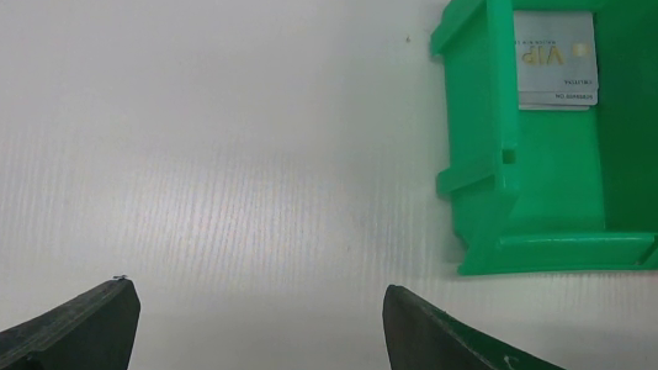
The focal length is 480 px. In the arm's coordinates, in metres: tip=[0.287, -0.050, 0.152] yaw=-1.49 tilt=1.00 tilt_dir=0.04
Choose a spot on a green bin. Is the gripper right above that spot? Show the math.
Green bin: pixel (553, 190)
Spot straight below the gripper: (253, 289)
Offset right in the image: about 0.190 m
Offset up in the image: about 0.064 m
Image right, in the arm's axes = (cos(yaw), sin(yaw)) = (cos(-1.49), sin(-1.49)) = (0.081, -0.997)
Image up, in the arm's axes = (-sin(yaw), cos(yaw)) = (0.997, 0.081)
Move = offset right * image right + offset up * image up = 0.190 * (0.081, -0.997) + 0.064 * (0.997, 0.081) = (0.079, -0.184) m
Goal = tip + move = (0.287, -0.050) + (0.079, -0.184) = (0.366, -0.234) m
Length of the move = sqrt(0.079^2 + (-0.184)^2) = 0.200 m
Lined up (within 0.02 m)? 0.200 >= 0.02, so no
